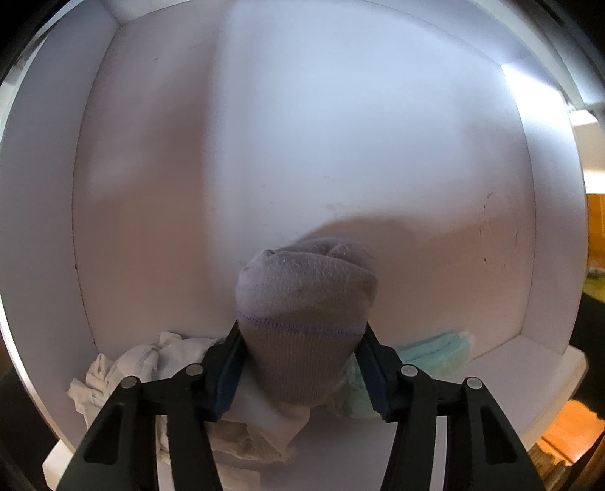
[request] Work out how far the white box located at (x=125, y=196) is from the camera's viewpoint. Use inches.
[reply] 4.8
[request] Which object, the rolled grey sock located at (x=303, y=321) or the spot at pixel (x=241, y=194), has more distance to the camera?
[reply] spot at pixel (x=241, y=194)
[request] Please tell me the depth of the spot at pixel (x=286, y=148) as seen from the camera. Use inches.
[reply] 5.2
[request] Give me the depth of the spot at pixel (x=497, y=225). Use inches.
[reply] 6.1
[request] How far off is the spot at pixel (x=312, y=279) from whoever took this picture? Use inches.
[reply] 3.5
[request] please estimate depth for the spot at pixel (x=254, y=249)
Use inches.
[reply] 5.4
